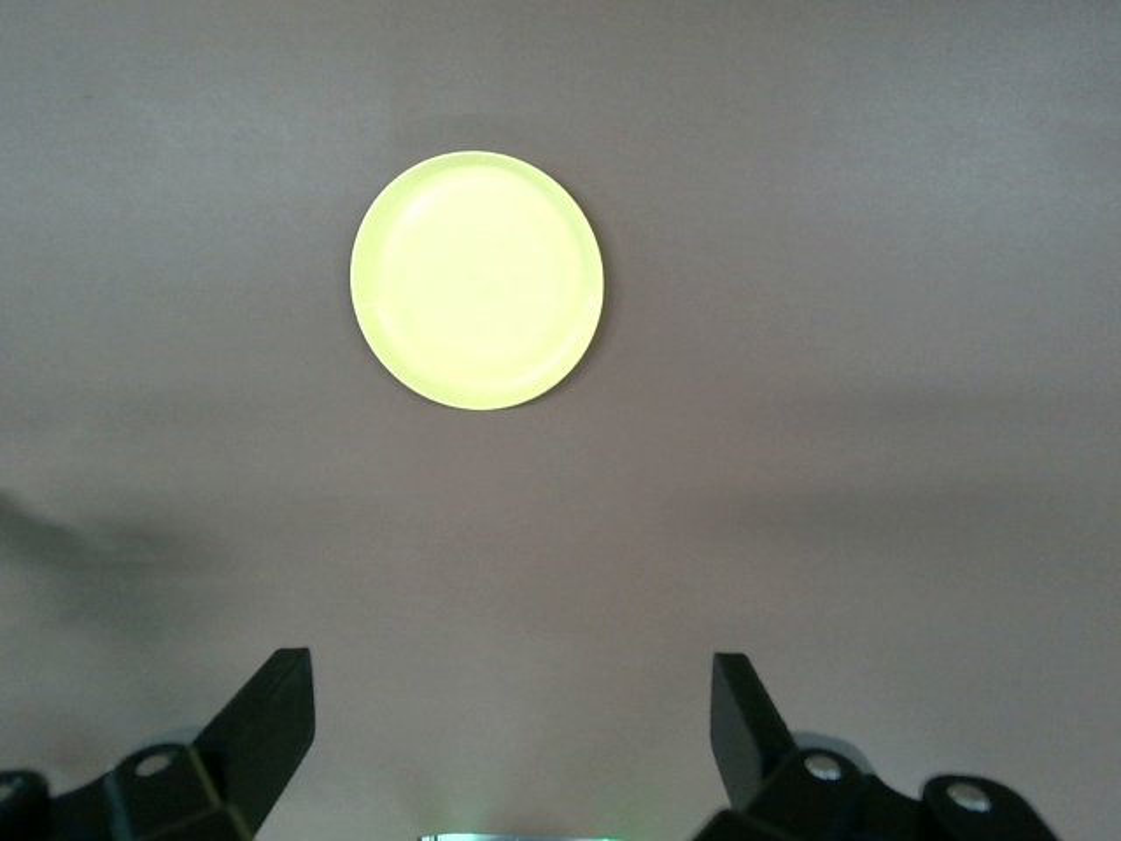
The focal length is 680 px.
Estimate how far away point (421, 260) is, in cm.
49.9
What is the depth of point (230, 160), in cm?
49.1
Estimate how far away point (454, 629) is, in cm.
57.6
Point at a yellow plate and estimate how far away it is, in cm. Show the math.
Location: (477, 267)
Endpoints: (476, 151), (476, 409)
Size in pixels = 409 − 151 = 258 px
Real size ≈ 18.5 cm
Depth = focal length × real size ÷ size in pixels = 680 × 18.5 ÷ 258 = 48.8 cm
